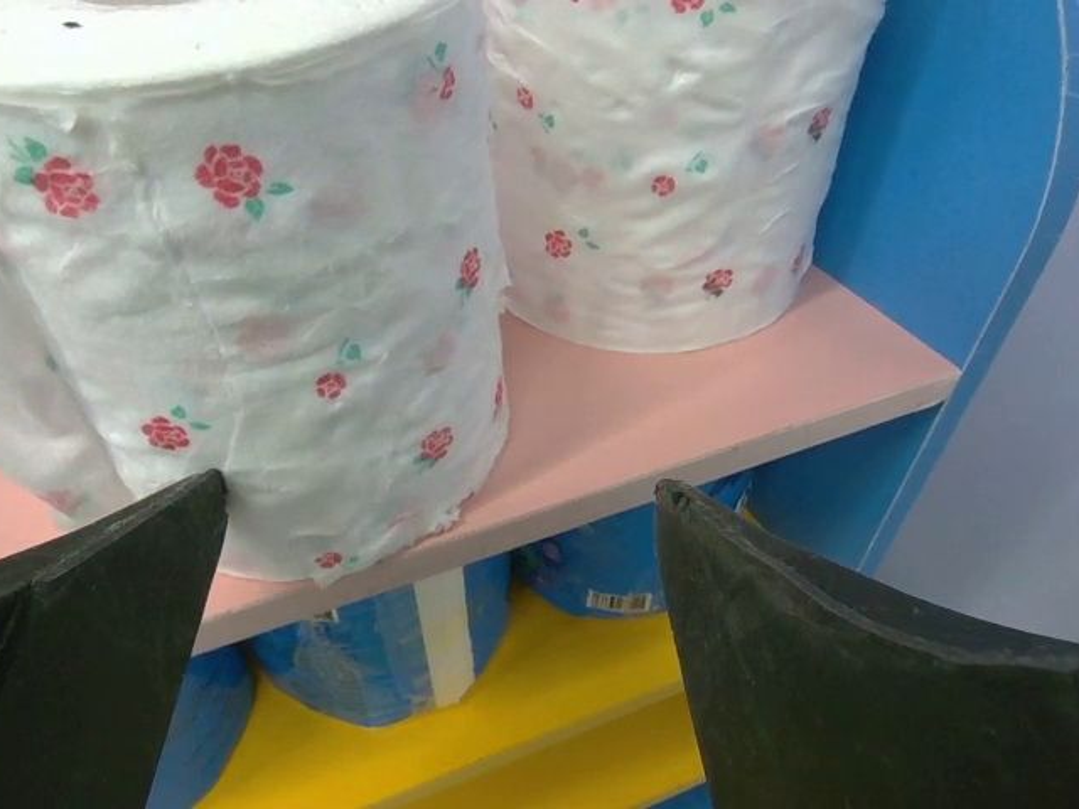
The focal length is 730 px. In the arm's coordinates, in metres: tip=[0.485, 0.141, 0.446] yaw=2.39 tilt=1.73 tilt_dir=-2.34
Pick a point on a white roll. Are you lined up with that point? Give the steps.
White roll: at (208, 155)
Going straight down, the gripper lands at: (450, 583)
Gap right in the picture ≈ -0.023 m
Gap up in the picture ≈ 0.000 m
Picture right, in the arm's axes = (cos(yaw), sin(yaw)) = (cos(2.39), sin(2.39)) = (-0.731, 0.683)
Picture up, in the arm's axes = (-sin(yaw), cos(yaw)) = (-0.683, -0.731)
Move = gap right × picture right + gap up × picture up = -0.023 × (-0.731, 0.683) + 0.000 × (-0.683, -0.731) = (0.017, -0.016) m
Target = tip + move = (0.485, 0.141) + (0.017, -0.016) = (0.502, 0.125) m
Distance to move = √(0.017² + (-0.016)²) = 0.023 m
Lined up (within 0.02 m)? 0.023 ≥ 0.02, so no
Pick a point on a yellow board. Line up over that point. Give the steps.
Yellow board: at (580, 669)
Going straight down, the gripper lands at: (450, 583)
Gap right in the picture ≈ 0.036 m
Gap up in the picture ≈ 0.049 m (as if seen from straight overhead; perspective puts the point's pixel below the landing spot)
Picture right, in the arm's axes = (cos(yaw), sin(yaw)) = (cos(2.39), sin(2.39)) = (-0.731, 0.683)
Picture up, in the arm's axes = (-sin(yaw), cos(yaw)) = (-0.683, -0.731)
Move = gap right × picture right + gap up × picture up = 0.036 × (-0.731, 0.683) + 0.049 × (-0.683, -0.731) = (-0.060, -0.011) m
Target = tip + move = (0.485, 0.141) + (-0.060, -0.011) = (0.425, 0.130) m
Distance to move = √((-0.060)² + (-0.011)²) = 0.061 m
Already lined up (within 0.02 m)? 0.061 ≥ 0.02, so no
